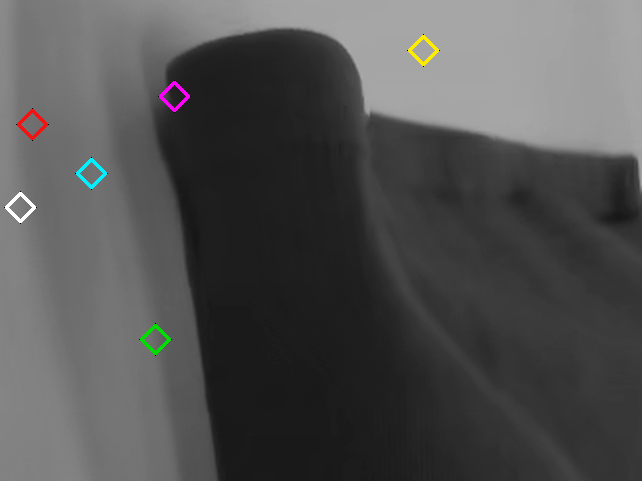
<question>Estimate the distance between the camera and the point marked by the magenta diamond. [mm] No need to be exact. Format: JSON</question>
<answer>{"value_mm": 207}</answer>
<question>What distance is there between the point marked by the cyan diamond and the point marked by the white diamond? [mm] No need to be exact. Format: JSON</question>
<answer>{"value_mm": 17}</answer>
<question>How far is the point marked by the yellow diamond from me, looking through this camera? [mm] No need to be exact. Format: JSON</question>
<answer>{"value_mm": 292}</answer>
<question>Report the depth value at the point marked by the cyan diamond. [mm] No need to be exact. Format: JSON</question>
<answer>{"value_mm": 181}</answer>
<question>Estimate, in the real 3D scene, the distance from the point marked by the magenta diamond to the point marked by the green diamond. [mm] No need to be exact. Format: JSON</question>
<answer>{"value_mm": 46}</answer>
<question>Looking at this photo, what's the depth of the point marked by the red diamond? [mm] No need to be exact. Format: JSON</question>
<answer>{"value_mm": 172}</answer>
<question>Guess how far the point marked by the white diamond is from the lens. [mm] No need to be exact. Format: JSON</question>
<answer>{"value_mm": 167}</answer>
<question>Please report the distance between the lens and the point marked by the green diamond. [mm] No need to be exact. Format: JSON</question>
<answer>{"value_mm": 186}</answer>
